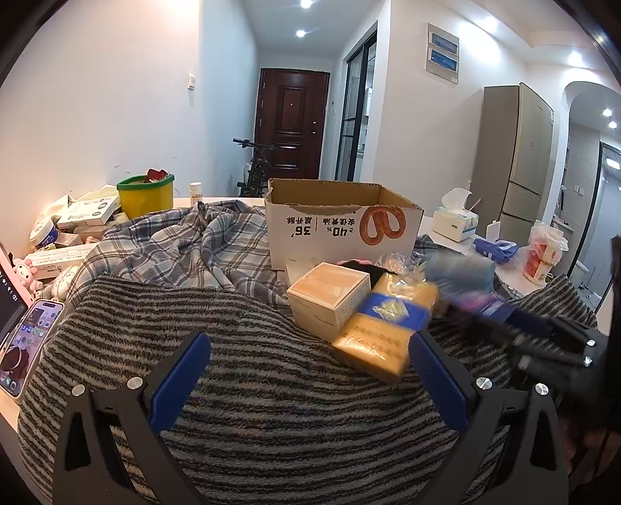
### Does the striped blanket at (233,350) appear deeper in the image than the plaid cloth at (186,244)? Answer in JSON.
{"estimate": false}

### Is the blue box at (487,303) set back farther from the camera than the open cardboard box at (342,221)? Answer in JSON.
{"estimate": false}

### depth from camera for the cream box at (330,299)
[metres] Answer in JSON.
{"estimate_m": 0.174}

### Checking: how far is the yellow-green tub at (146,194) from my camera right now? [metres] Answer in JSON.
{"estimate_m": 0.410}

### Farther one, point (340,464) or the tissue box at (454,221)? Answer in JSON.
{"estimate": "tissue box at (454,221)"}

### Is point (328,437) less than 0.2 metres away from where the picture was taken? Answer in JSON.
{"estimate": true}

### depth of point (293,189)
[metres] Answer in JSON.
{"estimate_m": 0.391}

